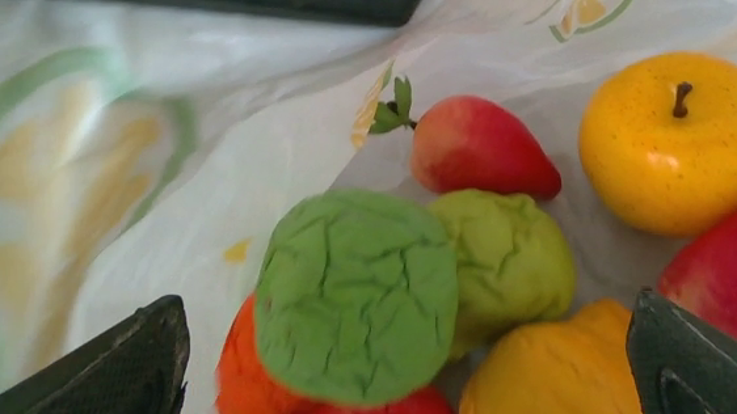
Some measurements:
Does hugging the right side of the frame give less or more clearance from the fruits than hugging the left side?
Less.
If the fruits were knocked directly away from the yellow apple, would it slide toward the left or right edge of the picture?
Left.
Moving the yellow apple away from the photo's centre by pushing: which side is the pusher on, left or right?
Left.
